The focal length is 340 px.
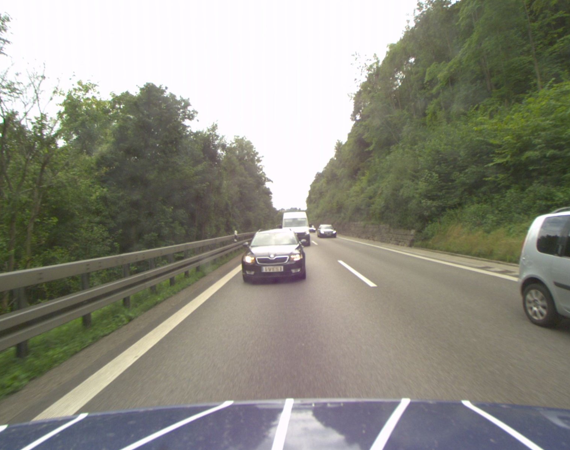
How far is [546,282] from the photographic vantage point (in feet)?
14.7

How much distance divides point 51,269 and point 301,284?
944 centimetres

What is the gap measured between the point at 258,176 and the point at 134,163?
48790 mm

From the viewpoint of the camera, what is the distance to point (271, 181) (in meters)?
70.5

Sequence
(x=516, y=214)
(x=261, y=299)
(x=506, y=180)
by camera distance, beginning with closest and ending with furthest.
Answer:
1. (x=261, y=299)
2. (x=516, y=214)
3. (x=506, y=180)

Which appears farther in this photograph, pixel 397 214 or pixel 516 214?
pixel 397 214

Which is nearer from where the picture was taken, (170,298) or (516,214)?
(170,298)

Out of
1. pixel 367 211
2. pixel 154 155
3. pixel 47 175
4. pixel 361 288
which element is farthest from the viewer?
pixel 367 211

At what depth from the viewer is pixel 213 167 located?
29725 mm

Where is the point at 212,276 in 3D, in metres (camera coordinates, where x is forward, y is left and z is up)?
(12.00, 2.52, -1.79)

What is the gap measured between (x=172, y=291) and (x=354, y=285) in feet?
16.1

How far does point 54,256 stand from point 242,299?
1041cm

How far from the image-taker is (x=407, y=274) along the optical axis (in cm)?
1028

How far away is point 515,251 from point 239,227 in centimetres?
4551

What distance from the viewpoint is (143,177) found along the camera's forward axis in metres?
20.6

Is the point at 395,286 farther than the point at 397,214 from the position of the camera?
No

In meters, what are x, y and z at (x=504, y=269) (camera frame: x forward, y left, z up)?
(5.31, -3.44, -0.70)

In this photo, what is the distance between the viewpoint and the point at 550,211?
491 inches

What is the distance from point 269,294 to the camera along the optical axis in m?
8.48

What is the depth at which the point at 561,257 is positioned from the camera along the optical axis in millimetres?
4370

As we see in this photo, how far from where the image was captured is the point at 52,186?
12.7m

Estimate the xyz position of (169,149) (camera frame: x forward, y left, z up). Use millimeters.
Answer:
(19377, 6457, 4196)

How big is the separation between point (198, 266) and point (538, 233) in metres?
8.59
